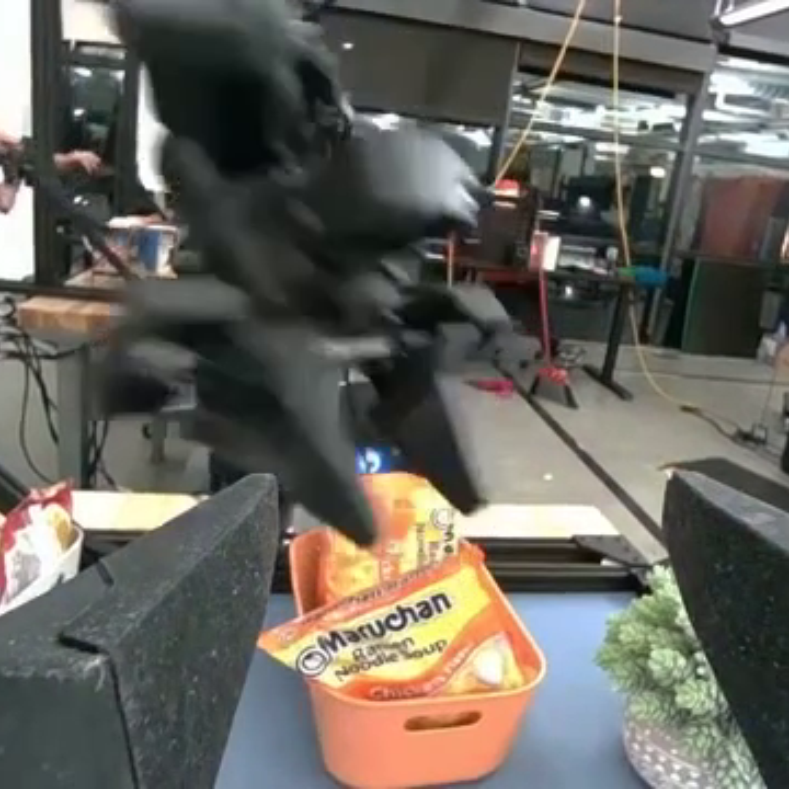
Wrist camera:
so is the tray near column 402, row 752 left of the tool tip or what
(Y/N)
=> Y
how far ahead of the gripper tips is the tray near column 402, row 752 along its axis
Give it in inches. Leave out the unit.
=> 8.5
